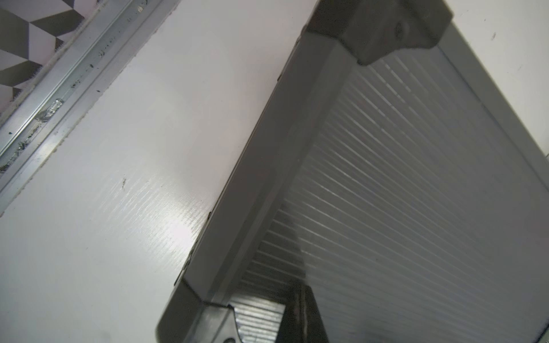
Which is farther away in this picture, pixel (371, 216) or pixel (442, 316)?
pixel (442, 316)

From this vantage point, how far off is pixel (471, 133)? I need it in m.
approximately 0.101 m

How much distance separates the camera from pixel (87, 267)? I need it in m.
approximately 0.169 m

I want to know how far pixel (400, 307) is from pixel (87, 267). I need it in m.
approximately 0.250 m

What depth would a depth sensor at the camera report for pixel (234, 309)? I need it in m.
approximately 0.079 m

